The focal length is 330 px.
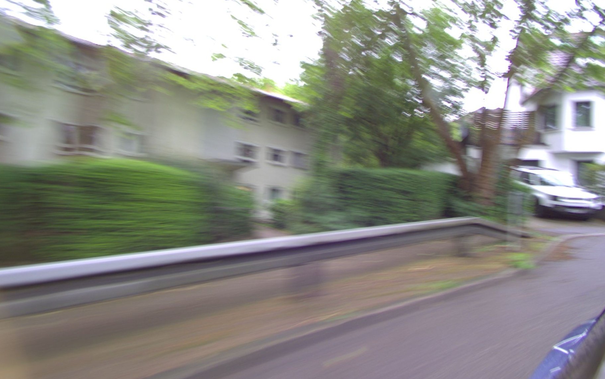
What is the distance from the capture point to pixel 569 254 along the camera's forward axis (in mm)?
7203

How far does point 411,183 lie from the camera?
9.41m

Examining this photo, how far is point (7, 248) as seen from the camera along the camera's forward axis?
4314 millimetres

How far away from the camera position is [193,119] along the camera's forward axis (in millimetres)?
17716

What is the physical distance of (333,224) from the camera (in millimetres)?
7486

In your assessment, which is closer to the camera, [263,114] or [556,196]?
[556,196]

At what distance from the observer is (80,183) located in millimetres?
3965

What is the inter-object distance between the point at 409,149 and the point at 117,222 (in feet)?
52.8

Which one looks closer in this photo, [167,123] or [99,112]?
[99,112]

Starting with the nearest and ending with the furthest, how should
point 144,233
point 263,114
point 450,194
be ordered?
point 144,233, point 450,194, point 263,114

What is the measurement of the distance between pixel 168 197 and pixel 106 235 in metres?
0.96

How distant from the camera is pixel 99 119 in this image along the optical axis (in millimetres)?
5578

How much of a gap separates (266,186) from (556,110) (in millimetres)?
17164

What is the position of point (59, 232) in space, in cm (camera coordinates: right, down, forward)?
(-281, 48, 380)

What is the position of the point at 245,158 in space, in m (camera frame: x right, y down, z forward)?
(-3.64, -1.90, 21.07)

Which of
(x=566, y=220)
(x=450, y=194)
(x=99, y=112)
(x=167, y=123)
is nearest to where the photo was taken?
(x=99, y=112)

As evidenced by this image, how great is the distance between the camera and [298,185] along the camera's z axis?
32.2 ft

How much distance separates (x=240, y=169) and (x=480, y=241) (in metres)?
14.1

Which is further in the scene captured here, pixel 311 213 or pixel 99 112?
pixel 311 213

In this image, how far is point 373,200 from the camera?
339 inches

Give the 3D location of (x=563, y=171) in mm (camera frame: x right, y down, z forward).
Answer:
(11416, -767, 14590)

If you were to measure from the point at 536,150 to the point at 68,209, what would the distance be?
2107 cm

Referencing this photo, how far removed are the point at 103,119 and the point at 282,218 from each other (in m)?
9.93
